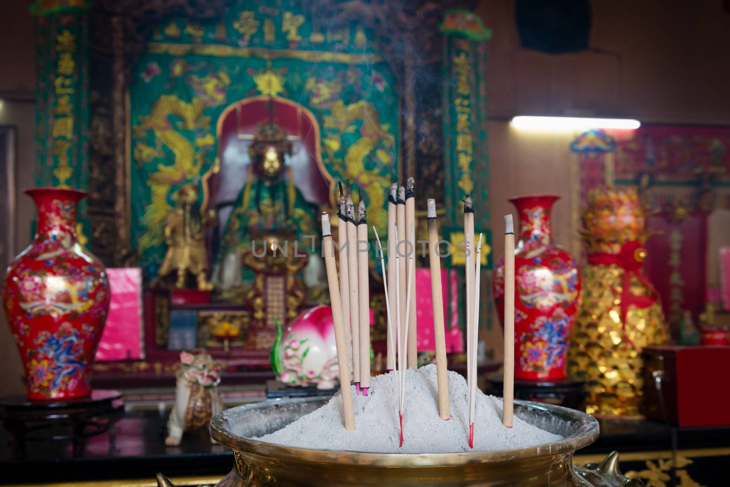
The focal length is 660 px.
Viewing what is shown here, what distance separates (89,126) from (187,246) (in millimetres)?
1098

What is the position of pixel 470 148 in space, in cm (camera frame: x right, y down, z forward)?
(80, -72, 503)

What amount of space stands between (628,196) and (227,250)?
380cm

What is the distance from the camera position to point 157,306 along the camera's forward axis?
4.93 m

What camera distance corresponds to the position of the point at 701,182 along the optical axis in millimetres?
5824

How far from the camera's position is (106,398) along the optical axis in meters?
1.86

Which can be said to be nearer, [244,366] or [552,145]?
[244,366]

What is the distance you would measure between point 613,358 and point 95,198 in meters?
3.91

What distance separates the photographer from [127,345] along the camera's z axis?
4.29 meters

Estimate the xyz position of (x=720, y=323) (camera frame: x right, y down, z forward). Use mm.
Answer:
(3076, 692, 5749)

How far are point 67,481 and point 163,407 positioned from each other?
45.5 inches

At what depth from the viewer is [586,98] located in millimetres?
5756

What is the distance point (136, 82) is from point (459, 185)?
2.67 meters

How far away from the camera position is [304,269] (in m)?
5.44

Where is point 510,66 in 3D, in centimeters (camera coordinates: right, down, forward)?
(124, -151, 565)

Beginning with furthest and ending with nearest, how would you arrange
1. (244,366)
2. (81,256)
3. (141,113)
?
1. (141,113)
2. (244,366)
3. (81,256)

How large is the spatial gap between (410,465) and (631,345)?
1.58 m

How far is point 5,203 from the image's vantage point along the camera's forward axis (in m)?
4.88

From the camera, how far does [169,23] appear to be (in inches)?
212

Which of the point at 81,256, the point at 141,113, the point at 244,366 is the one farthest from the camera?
the point at 141,113

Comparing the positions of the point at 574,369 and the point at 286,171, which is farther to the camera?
the point at 286,171

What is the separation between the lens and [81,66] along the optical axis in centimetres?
467

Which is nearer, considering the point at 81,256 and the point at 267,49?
the point at 81,256
